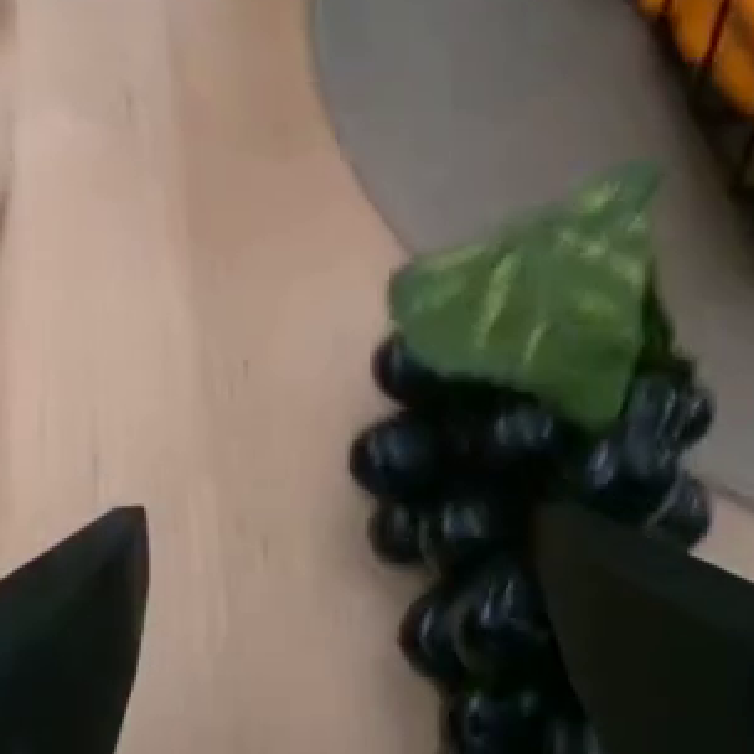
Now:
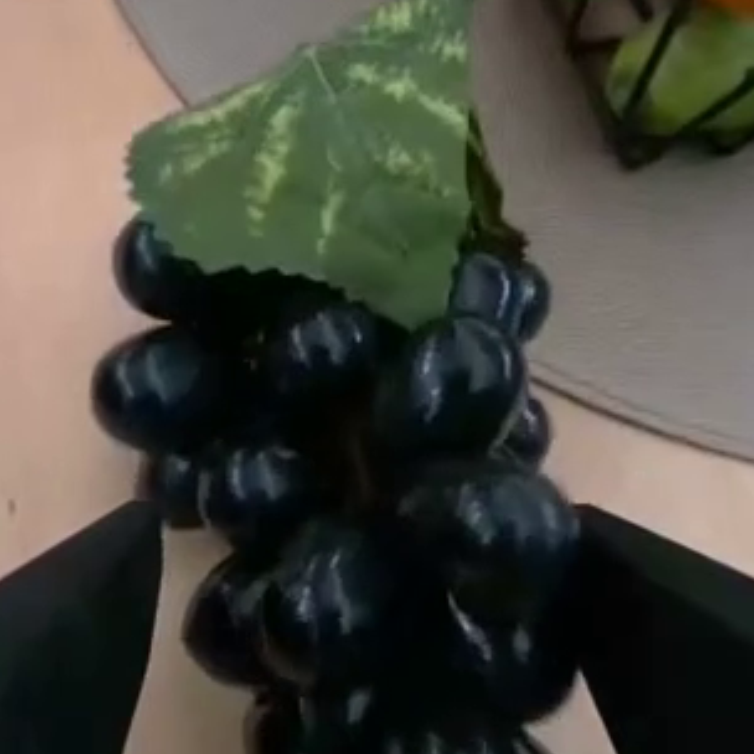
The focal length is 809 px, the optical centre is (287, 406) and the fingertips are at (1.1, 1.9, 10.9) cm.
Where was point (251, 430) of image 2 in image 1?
[461, 492]
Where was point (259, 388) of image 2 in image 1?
[469, 461]
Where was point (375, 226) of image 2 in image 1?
[568, 352]
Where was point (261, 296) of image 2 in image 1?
[480, 395]
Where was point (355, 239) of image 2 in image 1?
[552, 360]
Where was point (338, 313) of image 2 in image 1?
[532, 411]
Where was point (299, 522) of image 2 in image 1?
[488, 558]
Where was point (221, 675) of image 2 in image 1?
[423, 673]
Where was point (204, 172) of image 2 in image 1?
[445, 304]
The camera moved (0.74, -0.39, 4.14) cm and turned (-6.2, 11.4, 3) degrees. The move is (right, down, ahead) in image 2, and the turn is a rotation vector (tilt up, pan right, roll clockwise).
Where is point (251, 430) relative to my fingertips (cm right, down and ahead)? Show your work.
In image 1: (461, 492)
Lens distortion: small
Without the rotation = (461, 492) rotated by (6.2, -11.4, -3) degrees = (299, 398)
Parallax in x = 299 - 251 = 48 px
Pixels from centre = 299 - 287 = 12 px
Depth = (focal length · move right - pixels from centre · move ahead) / parallax = (809 · 0.74 - 12 · 4.14) / 48 = (598.66 - 49.68) / 48 = 548.98 / 48 = 11.4 cm
Right of the camera = (x - centre x) · depth / focal length = (251 - 287) · 11.4 / 809 = -0.5 cm
Down from the camera = (y - centre y) · depth / focal length = (430 - 406) · 11.4 / 809 = 0.3 cm
From the fingertips = (right, down, depth) - fingertips = (-0.5, 0.3, 11.4) - (1.1, 1.9, 10.9) = (-1.6, -1.6, 0.5) cm
Would the fingertips close on that exact spot? maybe
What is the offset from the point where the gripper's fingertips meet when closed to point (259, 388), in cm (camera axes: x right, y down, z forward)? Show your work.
In image 1: (469, 461)
Lens distortion: small
Without the rotation = (469, 461) rotated by (6.2, -11.4, -3) degrees = (305, 368)
Parallax in x = 305 - 259 = 46 px
Pixels from centre = 305 - 287 = 18 px
Depth = (focal length · move right - pixels from centre · move ahead) / parallax = (809 · 0.74 - 18 · 4.14) / 46 = (598.66 - 74.52) / 46 = 524.14 / 46 = 11.4 cm
Right of the camera = (x - centre x) · depth / focal length = (259 - 287) · 11.4 / 809 = -0.4 cm
Down from the camera = (y - centre y) · depth / focal length = (388 - 406) · 11.4 / 809 = -0.3 cm
From the fingertips = (right, down, depth) - fingertips = (-0.4, -0.3, 11.4) - (1.1, 1.9, 10.9) = (-1.5, -2.2, 0.5) cm
Would the fingertips close on that exact spot? no
